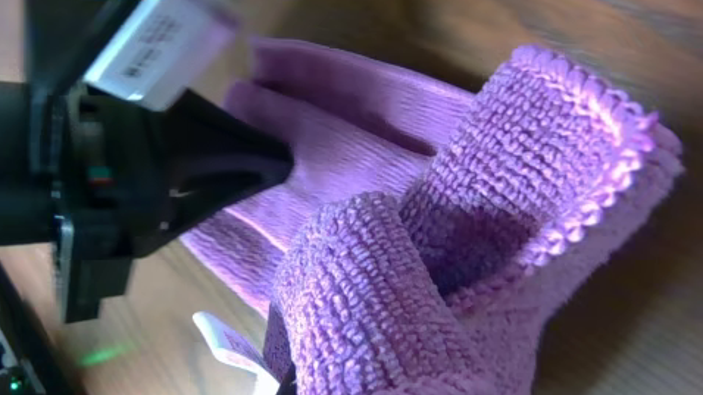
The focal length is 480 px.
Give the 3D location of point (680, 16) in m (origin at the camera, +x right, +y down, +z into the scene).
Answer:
(0.092, -0.050, 0.140)

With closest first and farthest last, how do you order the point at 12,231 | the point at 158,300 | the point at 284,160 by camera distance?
the point at 12,231 < the point at 284,160 < the point at 158,300

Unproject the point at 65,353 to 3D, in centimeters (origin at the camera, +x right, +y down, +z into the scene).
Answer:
(-26.2, 14.2, 41.4)

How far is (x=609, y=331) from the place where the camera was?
0.504 ft

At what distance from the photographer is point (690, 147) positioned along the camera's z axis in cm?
14.0

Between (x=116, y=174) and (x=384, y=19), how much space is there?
11.9 cm

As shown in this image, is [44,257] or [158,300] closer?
[158,300]

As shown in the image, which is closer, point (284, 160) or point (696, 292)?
point (696, 292)

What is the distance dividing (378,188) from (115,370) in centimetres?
29.7

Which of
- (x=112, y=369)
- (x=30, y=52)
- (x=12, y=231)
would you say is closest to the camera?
(x=30, y=52)

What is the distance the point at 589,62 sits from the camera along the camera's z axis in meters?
0.153

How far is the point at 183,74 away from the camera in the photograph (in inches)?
5.05

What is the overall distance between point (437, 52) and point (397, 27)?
0.021 metres

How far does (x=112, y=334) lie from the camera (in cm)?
35.6

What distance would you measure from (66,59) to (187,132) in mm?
60

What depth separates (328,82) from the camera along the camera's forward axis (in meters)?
0.202

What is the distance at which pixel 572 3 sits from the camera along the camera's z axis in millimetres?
156

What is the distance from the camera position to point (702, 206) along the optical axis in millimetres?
139

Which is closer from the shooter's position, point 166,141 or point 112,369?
point 166,141

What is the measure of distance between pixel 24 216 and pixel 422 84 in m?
0.139

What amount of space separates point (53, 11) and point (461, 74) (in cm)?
13.0

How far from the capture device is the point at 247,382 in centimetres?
26.2

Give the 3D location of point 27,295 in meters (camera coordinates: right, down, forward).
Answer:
(-0.331, 0.100, 0.463)
